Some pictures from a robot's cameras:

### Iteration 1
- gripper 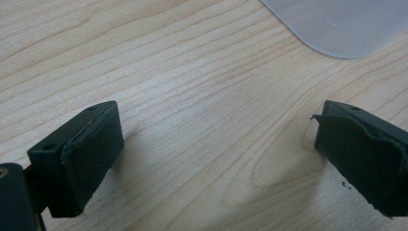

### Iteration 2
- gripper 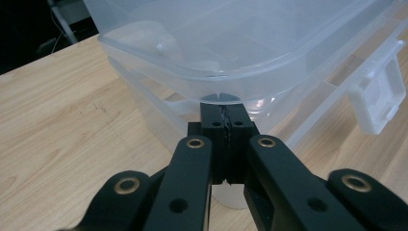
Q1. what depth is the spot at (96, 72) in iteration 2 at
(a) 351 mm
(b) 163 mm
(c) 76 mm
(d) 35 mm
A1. (a)

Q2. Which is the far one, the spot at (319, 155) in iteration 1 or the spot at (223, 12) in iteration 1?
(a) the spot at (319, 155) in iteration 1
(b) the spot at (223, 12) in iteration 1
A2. (b)

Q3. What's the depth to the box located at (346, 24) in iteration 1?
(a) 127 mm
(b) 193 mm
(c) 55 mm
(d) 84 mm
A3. (a)

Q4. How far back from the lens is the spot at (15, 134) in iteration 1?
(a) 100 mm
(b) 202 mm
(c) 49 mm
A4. (a)

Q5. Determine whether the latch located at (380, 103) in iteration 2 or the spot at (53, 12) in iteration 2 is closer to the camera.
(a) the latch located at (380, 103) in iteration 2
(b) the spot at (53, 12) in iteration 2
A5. (a)

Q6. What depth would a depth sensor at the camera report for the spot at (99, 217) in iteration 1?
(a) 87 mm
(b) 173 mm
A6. (a)

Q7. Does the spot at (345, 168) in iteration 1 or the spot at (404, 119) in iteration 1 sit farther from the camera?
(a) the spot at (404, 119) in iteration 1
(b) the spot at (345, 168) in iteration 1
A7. (a)

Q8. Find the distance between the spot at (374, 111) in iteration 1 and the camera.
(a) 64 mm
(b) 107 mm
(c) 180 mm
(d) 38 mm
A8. (b)

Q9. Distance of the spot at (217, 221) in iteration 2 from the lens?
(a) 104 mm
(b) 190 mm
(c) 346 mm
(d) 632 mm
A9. (b)

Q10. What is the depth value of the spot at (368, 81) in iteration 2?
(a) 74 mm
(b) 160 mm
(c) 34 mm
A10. (b)

